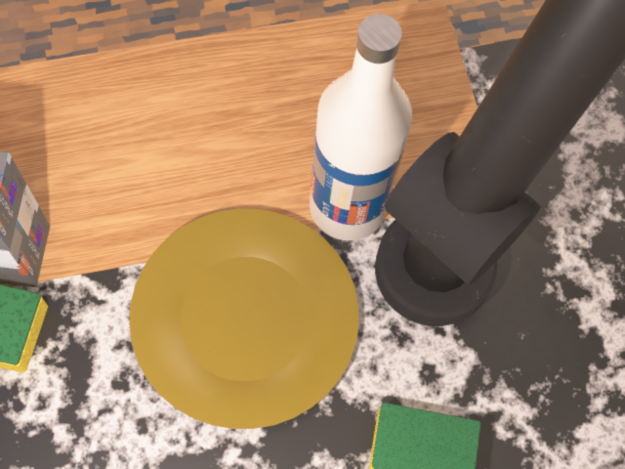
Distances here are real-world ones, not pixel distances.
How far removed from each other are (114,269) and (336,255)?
210 mm

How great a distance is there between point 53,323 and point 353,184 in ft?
1.020

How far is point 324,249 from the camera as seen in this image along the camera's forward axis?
0.918 metres

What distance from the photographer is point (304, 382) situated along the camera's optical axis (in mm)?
873

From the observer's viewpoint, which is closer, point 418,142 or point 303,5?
point 418,142

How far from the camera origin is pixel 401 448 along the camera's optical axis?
2.738 ft

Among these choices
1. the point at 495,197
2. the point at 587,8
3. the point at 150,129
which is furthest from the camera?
the point at 150,129

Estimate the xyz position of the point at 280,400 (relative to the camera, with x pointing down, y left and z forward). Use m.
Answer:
(0.148, 0.028, 0.866)

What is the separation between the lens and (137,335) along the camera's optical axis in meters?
0.880

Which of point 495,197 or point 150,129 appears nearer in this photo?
point 495,197

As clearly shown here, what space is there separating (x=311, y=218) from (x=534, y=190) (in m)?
0.225

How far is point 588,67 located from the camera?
2.050ft

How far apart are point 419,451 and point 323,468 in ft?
0.287

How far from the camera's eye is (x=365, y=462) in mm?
860

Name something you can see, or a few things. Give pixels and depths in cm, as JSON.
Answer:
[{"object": "plate", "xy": [244, 319], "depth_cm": 90.0}]

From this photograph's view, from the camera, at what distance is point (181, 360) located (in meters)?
0.879

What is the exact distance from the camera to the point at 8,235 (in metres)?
0.805

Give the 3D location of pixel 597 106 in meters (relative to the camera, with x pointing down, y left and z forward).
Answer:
(-0.133, -0.294, 1.003)
